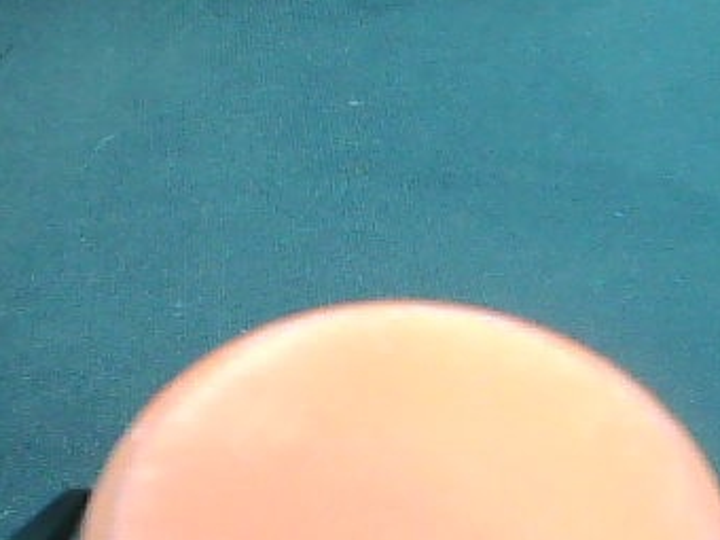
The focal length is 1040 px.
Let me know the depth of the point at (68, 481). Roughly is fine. Roughly 0.45 metres
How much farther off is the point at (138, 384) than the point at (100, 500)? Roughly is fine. Roughly 0.40 metres
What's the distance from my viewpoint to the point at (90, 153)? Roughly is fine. Roughly 0.60 metres
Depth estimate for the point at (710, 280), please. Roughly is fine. Roughly 0.51 metres
